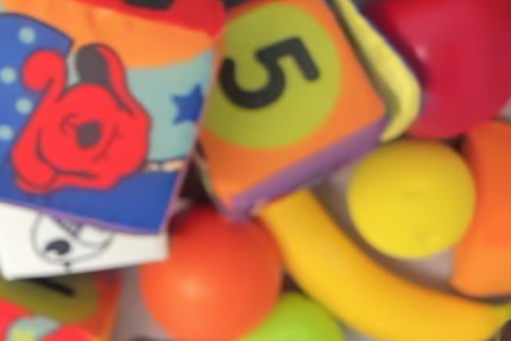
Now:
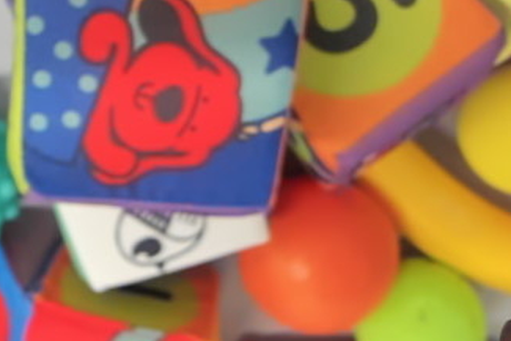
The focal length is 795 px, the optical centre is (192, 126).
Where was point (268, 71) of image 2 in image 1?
[175, 122]
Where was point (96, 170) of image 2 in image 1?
[19, 178]
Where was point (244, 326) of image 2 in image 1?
[136, 330]
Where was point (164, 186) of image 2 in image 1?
[74, 200]
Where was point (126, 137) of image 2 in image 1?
[49, 155]
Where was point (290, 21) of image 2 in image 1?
[198, 85]
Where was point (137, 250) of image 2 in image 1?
[48, 248]
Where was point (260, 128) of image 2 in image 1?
[161, 167]
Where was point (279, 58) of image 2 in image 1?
[185, 113]
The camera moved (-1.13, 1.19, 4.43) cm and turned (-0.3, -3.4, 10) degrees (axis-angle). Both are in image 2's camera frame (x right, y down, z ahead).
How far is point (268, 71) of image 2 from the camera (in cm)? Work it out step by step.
Same point in image 1: (175, 122)
Lens distortion: small
Without the rotation = (175, 122) rotated by (0.3, 3.4, -10) degrees = (221, 117)
Parallax in x = 221 − 268 = -47 px
Pixels from centre = 221 − 192 = 29 px
Depth = (focal length × move right − pixels from centre × move ahead) / parallax = (795 × (-1.13) − 29 × 4.43) / (-47) = (-898.35 − 128.47) / (-47) = -1026.82 / (-47) = 21.8 cm
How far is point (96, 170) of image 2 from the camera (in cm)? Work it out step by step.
Same point in image 1: (19, 178)
Lens distortion: small
Without the rotation = (19, 178) rotated by (0.3, 3.4, -10) degrees = (79, 198)
Parallax in y = 198 − 170 = 28 px
Pixels from centre = 198 − 126 = 72 px
Depth = (focal length × move down − pixels from centre × move ahead) / parallax = (795 × 1.19 − 72 × 4.43) / 28 = (946.05 − 318.96) / 28 = 627.09 / 28 = 22.4 cm
